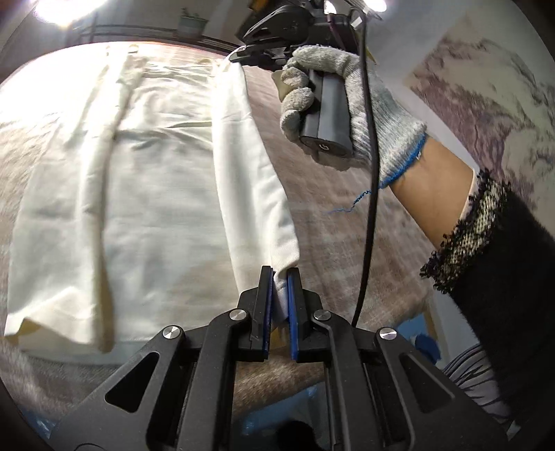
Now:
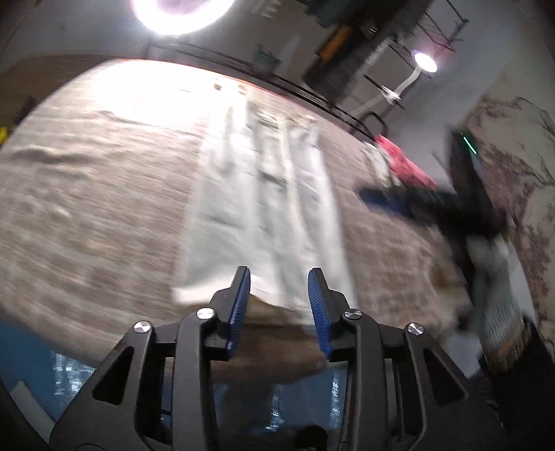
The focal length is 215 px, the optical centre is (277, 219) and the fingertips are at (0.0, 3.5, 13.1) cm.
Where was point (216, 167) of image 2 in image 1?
[59, 141]
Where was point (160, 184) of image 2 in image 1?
[8, 184]
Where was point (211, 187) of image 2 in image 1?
[45, 169]
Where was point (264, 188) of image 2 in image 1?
[114, 152]
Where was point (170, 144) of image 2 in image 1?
[31, 133]
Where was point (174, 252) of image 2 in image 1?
[6, 269]
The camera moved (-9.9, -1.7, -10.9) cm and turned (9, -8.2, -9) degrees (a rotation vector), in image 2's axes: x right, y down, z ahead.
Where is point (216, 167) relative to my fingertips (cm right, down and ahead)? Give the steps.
In image 1: (59, 141)
Lens distortion: too large to triangulate
Estimated depth ≈ 26.5 cm
Right of the camera ≈ -7.9 cm
Down from the camera ≈ -6.8 cm
From the fingertips = (right, down, depth) − fingertips = (-7.9, -6.8, 26.5) − (0.0, 3.5, 13.1) = (-7.9, -10.3, 13.4) cm
Would the fingertips close on that exact spot? no
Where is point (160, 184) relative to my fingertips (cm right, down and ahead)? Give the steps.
In image 1: (8, 184)
Lens distortion: too large to triangulate
Estimated depth ≈ 21.9 cm
Right of the camera ≈ -13.5 cm
Down from the camera ≈ -4.1 cm
From the fingertips = (right, down, depth) − fingertips = (-13.5, -4.1, 21.9) − (0.0, 3.5, 13.1) = (-13.5, -7.6, 8.8) cm
Would the fingertips close on that exact spot? no
